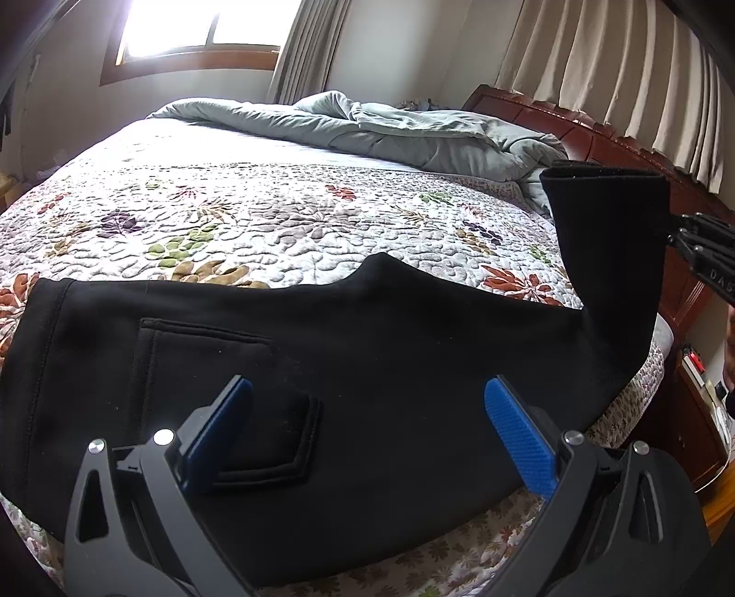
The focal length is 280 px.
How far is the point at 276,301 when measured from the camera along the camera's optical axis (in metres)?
0.20

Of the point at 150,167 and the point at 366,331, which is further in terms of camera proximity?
the point at 150,167

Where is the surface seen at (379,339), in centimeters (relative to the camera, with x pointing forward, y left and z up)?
(21.2, -0.7, -2.8)

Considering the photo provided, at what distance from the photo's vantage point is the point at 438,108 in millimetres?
1676

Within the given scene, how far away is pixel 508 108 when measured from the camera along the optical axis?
1.27 meters

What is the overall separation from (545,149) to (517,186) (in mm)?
308

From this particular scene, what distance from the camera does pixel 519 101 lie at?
1.20 meters

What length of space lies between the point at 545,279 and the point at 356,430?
0.41 metres

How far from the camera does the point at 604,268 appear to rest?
7.42 inches

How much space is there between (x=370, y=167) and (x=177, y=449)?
78.3 centimetres

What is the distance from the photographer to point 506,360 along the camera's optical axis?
0.775 feet

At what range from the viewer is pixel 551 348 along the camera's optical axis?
0.873ft

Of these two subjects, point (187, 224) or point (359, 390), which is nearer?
point (359, 390)

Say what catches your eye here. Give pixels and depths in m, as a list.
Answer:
- floral quilted bed [275,220]: 0.340 m
- lifted pants [606,239]: 0.173 m

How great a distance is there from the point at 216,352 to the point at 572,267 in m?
0.30

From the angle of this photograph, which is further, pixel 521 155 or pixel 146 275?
pixel 521 155

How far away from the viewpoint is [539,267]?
440 mm

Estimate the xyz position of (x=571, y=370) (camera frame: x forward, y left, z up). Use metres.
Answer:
(0.245, -0.221, -0.075)
